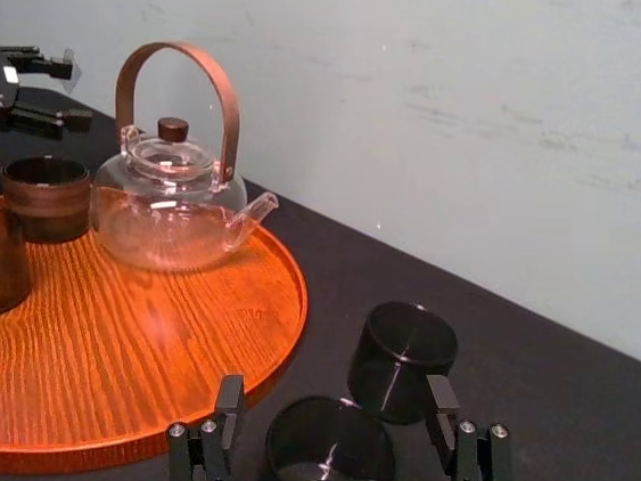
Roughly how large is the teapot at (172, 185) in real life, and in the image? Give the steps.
Real span ~ 18.7 cm
Opposite edges: (124, 63), (205, 266)
Span in pixels = sqrt((205 - 124)**2 + (266 - 63)**2) = 219 px
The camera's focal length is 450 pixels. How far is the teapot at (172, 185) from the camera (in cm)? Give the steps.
Depth = focal length * real span / span in pixels = 450 * 18.7 / 219 = 38.4 cm
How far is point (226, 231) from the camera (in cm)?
39.7
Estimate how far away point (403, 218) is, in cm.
53.7
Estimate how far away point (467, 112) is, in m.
0.46
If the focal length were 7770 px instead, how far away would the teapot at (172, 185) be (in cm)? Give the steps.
Depth = focal length * real span / span in pixels = 7770 * 18.7 / 219 = 663.5 cm
